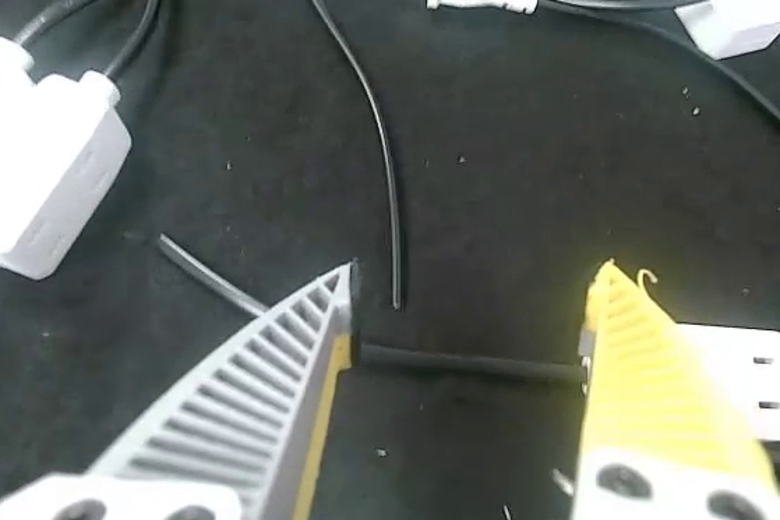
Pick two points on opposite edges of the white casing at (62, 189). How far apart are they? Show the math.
Physical span ≈ 5.0 cm
Edge pixels: (62, 77), (62, 260)
Apparent span = 260 - 77 = 183 px
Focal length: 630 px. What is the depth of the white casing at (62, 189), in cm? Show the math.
Depth = focal length · physical span / apparent span = 630 · 5.0 / 183 = 17.2 cm
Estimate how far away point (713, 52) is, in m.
0.233
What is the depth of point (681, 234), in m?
0.209
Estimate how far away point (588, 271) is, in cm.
19.9
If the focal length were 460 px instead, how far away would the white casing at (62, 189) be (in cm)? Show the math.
Depth = focal length · physical span / apparent span = 460 · 5.0 / 183 = 12.6 cm
